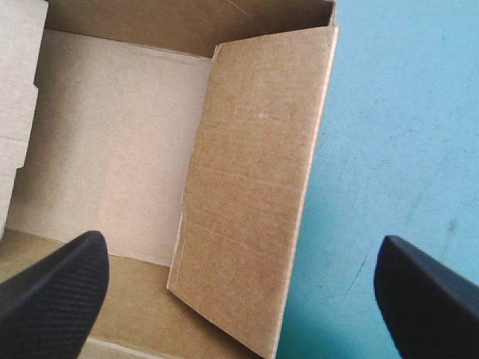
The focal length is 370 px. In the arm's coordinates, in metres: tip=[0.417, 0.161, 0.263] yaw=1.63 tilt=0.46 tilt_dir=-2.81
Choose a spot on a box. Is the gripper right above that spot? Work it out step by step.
Box: pixel (178, 111)
Going straight down, the gripper lands at: (257, 236)
Error right in the picture: about -0.076 m
Error up in the picture: about 0.088 m
Picture right, in the arm's axes = (cos(yaw), sin(yaw)) = (cos(1.63), sin(1.63)) = (-0.059, 0.998)
Picture up, in the arm's axes = (-sin(yaw), cos(yaw)) = (-0.998, -0.059)
Move = error right * picture right + error up * picture up = -0.076 * (-0.059, 0.998) + 0.088 * (-0.998, -0.059) = (-0.083, -0.081) m
New position = tip + move = (0.417, 0.161) + (-0.083, -0.081) = (0.334, 0.080) m
Distance to move = sqrt((-0.083)^2 + (-0.081)^2) = 0.116 m
Lined up (within 0.02 m)? 0.116 >= 0.02, so no
